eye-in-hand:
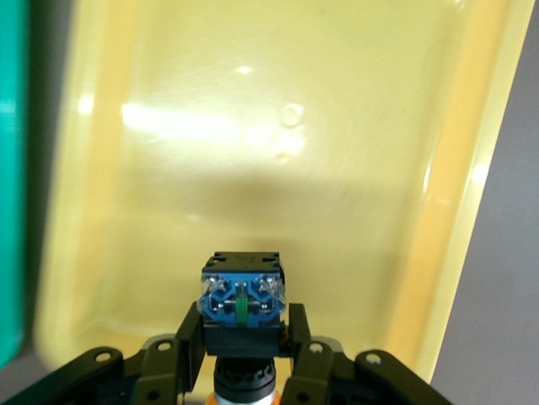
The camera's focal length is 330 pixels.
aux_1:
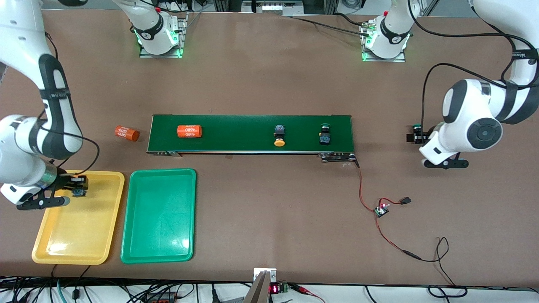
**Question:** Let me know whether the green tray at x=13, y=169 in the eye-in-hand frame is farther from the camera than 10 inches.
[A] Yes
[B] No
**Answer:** B

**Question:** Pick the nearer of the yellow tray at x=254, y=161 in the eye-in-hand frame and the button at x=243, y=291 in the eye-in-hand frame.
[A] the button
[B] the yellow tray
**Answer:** A

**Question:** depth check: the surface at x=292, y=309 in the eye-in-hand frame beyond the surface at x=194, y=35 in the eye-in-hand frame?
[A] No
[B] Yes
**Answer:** A

